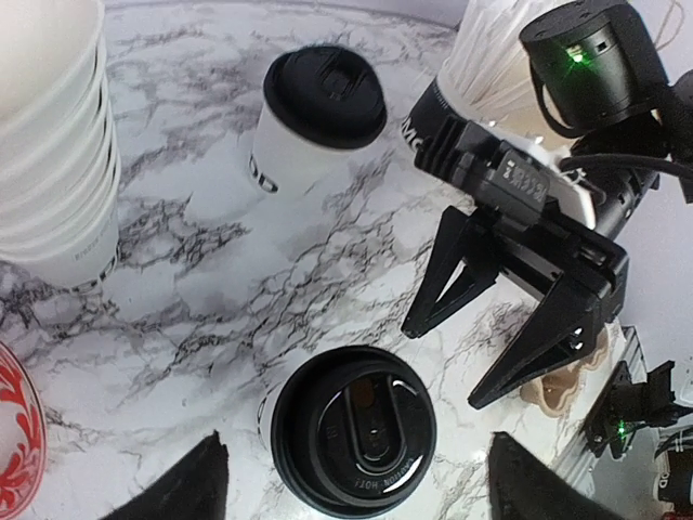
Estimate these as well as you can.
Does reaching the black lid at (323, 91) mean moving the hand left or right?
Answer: left
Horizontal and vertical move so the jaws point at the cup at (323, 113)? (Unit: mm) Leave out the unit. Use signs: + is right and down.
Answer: [-20, -85]
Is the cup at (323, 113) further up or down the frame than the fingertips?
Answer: up
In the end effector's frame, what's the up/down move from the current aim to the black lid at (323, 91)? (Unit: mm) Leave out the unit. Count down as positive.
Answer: -99
